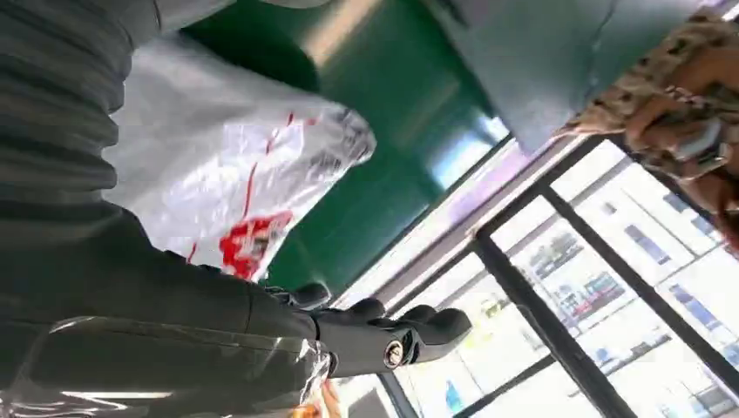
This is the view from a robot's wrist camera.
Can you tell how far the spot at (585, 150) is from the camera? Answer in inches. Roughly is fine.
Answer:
Its depth is about 103 inches.
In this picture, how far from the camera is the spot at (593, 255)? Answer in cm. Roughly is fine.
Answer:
It's roughly 245 centimeters from the lens.
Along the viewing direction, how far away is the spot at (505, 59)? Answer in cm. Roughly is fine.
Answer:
43 centimeters, roughly.
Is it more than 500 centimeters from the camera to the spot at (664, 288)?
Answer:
No
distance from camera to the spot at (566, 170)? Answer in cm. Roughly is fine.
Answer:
The depth is 264 centimeters.
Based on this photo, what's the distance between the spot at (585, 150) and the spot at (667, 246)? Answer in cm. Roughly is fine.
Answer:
About 80 centimeters apart.
